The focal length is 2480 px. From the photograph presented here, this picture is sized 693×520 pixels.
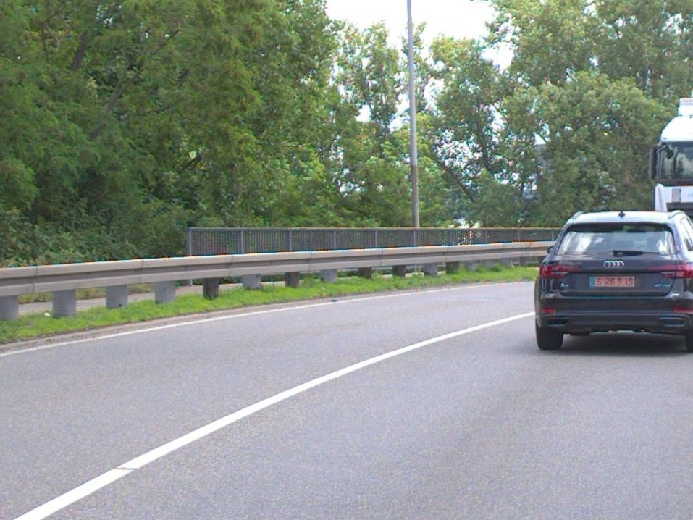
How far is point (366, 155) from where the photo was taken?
187 ft

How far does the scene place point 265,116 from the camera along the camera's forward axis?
46.0 metres

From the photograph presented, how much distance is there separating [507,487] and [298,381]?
25.1 ft

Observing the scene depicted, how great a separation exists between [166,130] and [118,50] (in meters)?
2.17

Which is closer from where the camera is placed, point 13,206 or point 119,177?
point 13,206

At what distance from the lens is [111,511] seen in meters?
12.3

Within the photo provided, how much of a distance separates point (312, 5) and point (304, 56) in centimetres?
115

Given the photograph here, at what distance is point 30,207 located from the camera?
38.3 meters

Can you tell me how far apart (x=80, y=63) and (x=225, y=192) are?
4.55m

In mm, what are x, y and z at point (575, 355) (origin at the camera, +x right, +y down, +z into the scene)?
(2288, 949, 24720)

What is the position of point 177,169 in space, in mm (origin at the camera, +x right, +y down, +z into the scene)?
(-3398, -1806, 50014)

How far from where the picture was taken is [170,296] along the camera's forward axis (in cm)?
3437

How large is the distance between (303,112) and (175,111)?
12.0 feet

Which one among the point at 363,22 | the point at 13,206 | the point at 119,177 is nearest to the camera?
the point at 13,206

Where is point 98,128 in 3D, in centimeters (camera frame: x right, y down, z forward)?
(-401, -210, 4018)

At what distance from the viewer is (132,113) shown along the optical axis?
40.9 meters

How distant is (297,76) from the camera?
46778 mm

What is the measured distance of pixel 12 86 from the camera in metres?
38.3

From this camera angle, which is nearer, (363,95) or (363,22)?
(363,22)

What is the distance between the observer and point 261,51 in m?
41.2

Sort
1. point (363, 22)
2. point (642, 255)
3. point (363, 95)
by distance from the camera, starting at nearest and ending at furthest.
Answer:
point (642, 255)
point (363, 22)
point (363, 95)

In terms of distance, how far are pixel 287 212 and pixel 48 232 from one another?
16332mm

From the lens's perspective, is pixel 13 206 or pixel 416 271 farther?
pixel 416 271
